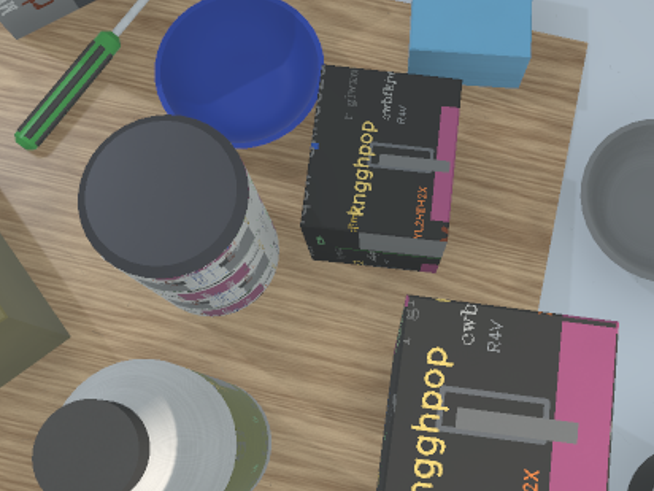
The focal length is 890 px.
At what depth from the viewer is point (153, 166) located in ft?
1.155

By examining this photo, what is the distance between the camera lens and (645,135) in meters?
0.456

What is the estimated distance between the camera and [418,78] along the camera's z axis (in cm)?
39.9

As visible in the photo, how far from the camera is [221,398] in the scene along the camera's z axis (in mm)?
336

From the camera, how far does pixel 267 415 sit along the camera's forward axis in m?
0.451

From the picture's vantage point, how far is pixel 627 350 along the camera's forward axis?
1.472 feet

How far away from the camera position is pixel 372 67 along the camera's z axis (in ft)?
1.593
